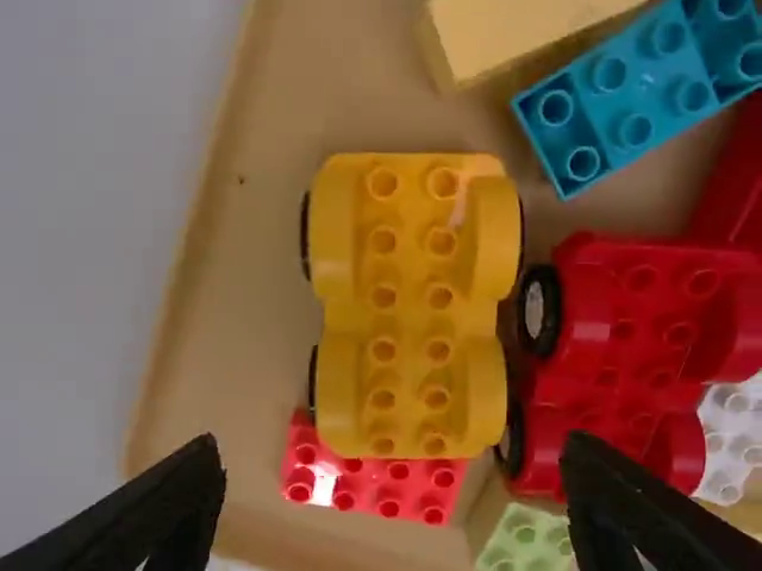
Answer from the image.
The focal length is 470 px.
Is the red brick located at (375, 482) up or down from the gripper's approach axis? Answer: down
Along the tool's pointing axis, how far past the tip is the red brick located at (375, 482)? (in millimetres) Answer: around 50 millimetres
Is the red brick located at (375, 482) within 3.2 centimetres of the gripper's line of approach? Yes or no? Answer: no
